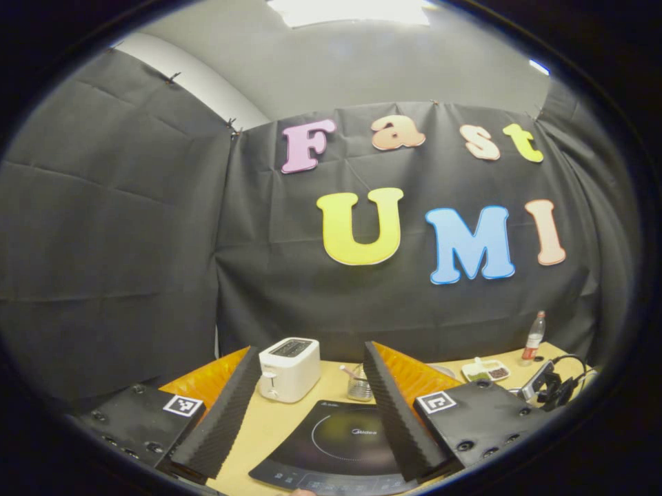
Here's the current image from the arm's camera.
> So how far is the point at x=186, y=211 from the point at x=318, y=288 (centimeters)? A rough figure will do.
70 cm
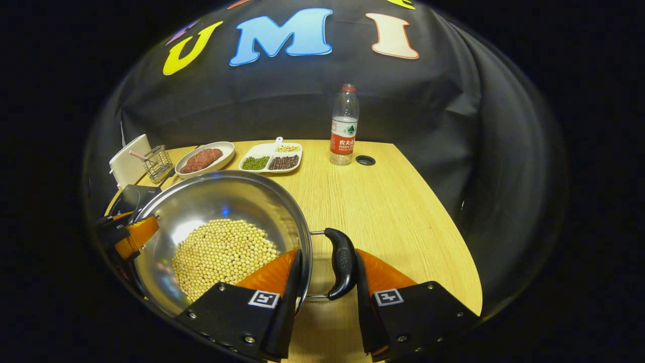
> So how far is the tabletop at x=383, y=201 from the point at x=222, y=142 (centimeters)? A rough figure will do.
54 cm
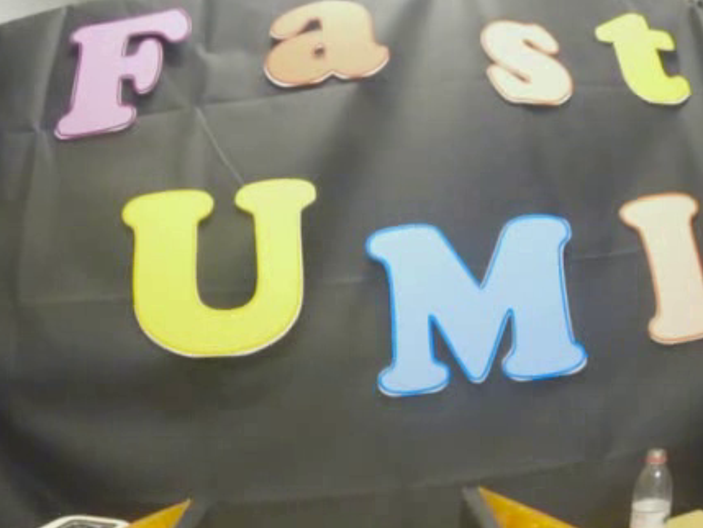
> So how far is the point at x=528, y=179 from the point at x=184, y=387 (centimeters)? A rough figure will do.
80 cm
